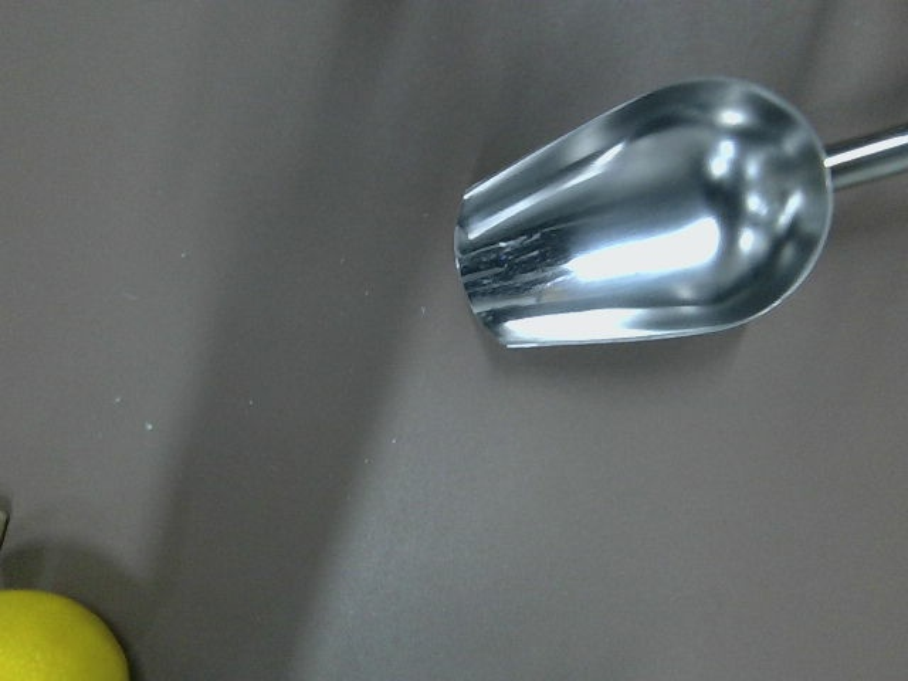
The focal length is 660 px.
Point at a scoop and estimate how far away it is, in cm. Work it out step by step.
Position in the image: (673, 219)
Edge pixels: (648, 93), (726, 327)
Apparent size = √((726 - 648)² + (327 - 93)²) = 247 px
True size ≈ 9.9 cm
Depth = focal length × true size / apparent size = 660 × 9.9 / 247 = 26.5 cm
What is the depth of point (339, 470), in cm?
31.4
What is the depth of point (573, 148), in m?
0.269
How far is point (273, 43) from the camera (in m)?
0.297
